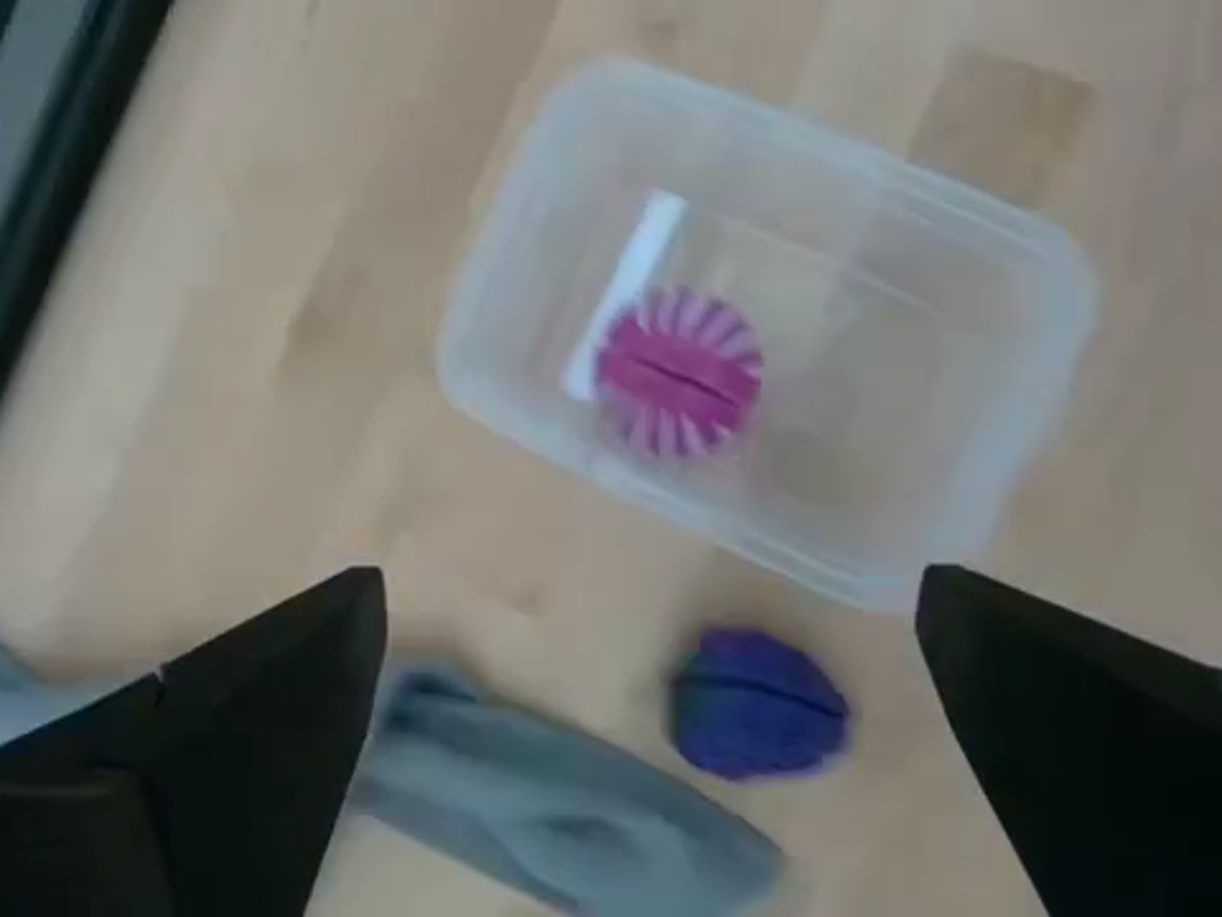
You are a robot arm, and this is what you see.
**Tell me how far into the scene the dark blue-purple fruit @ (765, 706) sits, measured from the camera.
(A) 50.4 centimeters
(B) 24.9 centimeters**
(B) 24.9 centimeters

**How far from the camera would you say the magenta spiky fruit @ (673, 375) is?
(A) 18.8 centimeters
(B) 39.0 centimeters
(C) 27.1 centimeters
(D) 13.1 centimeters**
(C) 27.1 centimeters

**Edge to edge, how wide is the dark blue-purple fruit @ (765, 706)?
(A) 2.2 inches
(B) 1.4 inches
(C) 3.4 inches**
(A) 2.2 inches

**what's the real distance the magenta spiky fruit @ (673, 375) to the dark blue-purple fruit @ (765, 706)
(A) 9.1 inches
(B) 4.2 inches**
(B) 4.2 inches

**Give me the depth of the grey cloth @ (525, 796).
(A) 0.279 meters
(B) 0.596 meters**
(A) 0.279 meters

